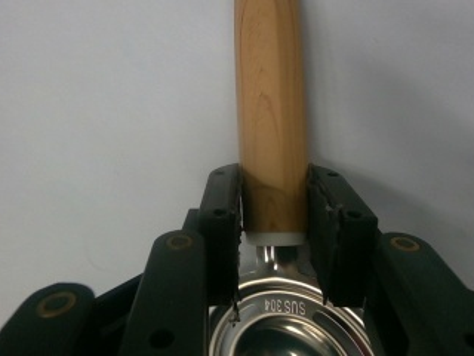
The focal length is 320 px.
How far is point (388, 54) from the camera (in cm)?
11.0
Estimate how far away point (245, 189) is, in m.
0.096
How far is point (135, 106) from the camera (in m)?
0.134
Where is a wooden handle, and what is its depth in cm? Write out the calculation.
Position in the image: (270, 89)
Endpoints: (238, 123), (303, 120)
Apparent size = sqrt((303 - 238)**2 + (123 - 120)**2) = 65 px
Real size ~ 1.9 cm
Distance from the camera = focal length * real size / apparent size = 320 * 1.9 / 65 = 9.4 cm
